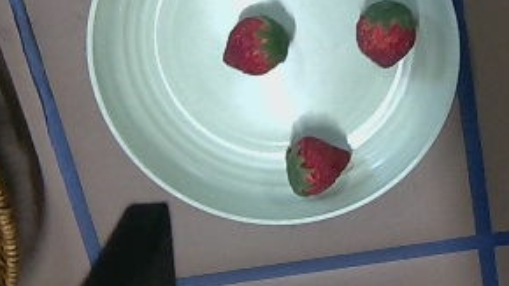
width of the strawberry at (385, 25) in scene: 3.3 centimetres
